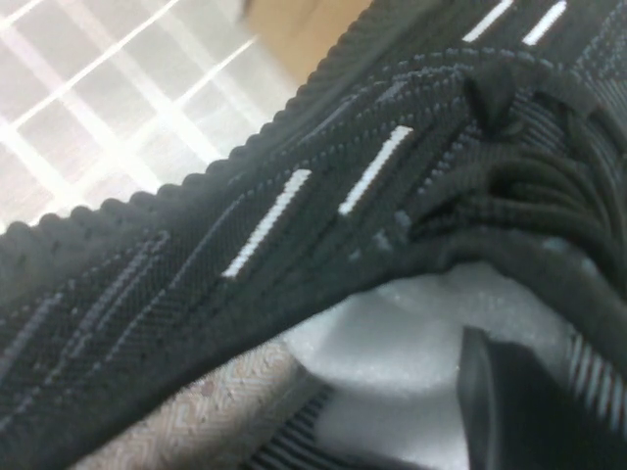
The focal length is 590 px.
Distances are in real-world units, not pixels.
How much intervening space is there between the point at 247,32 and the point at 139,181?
140mm

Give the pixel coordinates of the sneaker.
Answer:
(295,225)

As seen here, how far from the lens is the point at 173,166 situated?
16.13 inches

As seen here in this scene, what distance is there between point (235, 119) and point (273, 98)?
1.35 inches

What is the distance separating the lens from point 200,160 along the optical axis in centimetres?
41.6

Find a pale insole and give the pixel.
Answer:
(411, 353)

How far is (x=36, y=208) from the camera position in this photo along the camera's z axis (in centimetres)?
38.0

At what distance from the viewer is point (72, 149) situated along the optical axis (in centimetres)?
39.2

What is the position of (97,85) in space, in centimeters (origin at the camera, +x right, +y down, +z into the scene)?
(-14.4, -10.9, 40.3)

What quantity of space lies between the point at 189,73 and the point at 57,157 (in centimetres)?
10.7

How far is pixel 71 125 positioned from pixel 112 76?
0.045 metres

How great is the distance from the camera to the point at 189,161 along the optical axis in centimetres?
41.3

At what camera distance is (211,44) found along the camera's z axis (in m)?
0.432

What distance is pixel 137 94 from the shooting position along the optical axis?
41.0cm

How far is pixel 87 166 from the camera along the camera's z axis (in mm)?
393

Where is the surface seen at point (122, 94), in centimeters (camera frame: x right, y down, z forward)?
(-12.8, -10.4, 40.7)
